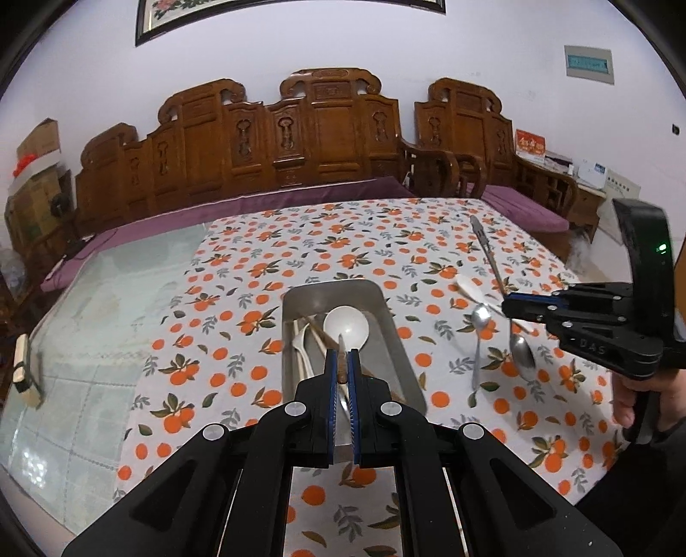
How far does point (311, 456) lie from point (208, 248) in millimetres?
586

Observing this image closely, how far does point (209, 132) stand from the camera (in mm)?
1064

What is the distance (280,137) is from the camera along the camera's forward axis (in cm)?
114.3

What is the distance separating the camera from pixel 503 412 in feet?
0.764

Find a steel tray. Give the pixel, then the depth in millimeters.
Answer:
(387, 318), 317 millimeters

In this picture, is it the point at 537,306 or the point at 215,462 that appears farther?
the point at 537,306

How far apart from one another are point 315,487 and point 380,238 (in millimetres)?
470

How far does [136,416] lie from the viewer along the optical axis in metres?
0.227

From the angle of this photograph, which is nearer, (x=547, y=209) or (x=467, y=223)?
(x=467, y=223)

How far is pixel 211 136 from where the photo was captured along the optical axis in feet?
3.526

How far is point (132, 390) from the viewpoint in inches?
10.15

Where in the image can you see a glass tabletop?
[107, 309]

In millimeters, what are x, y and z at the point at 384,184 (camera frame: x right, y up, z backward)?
(205, 523, -1196)

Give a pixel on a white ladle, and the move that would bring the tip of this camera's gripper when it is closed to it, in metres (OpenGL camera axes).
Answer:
(347,327), offset (0.006, -0.010, -0.189)

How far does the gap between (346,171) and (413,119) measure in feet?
1.696

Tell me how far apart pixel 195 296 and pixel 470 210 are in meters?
0.738

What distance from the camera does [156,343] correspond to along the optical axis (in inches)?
12.75

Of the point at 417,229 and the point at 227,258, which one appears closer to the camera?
the point at 227,258

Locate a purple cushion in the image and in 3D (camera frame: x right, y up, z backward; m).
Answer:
(275, 196), at (-0.311, 0.438, -1.132)

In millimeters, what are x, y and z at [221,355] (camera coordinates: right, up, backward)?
(-160, -84, -314)

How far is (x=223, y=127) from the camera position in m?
1.065
